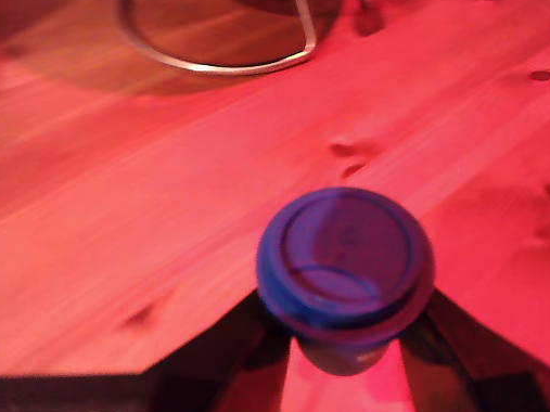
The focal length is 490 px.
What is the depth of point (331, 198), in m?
0.102
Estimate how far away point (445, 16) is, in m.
0.390
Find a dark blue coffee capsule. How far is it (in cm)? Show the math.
Location: (343, 269)
Endpoints: (282, 209), (403, 330)
Size in the image = sqrt((403 - 282)**2 + (330 - 209)**2) = 171 px
Actual size ~ 3.2 cm
Depth = focal length * actual size / size in the image = 490 * 3.2 / 171 = 9.2 cm
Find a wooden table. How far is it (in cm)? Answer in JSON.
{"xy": [536, 123], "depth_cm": 32.0}
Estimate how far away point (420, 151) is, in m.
0.301
